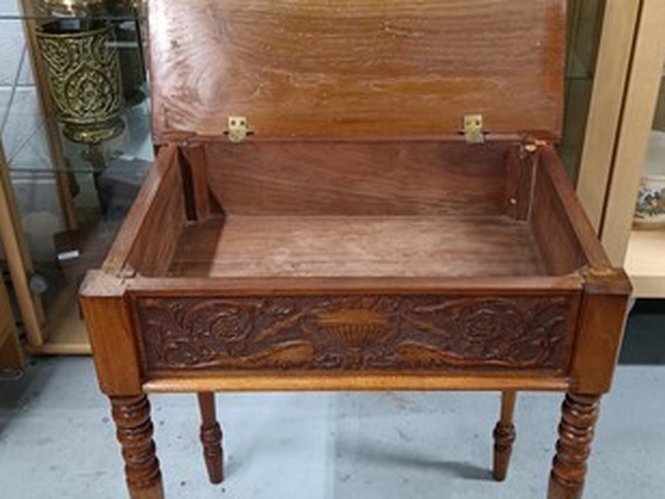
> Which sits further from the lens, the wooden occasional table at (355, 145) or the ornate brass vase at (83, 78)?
the ornate brass vase
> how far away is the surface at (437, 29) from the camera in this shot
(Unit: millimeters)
1358 millimeters
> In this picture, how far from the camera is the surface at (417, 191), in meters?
1.387 meters
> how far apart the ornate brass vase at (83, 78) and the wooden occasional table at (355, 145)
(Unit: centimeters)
64.3 centimeters
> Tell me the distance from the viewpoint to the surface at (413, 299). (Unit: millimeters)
1085 millimeters
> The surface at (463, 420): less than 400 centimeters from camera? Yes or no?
yes
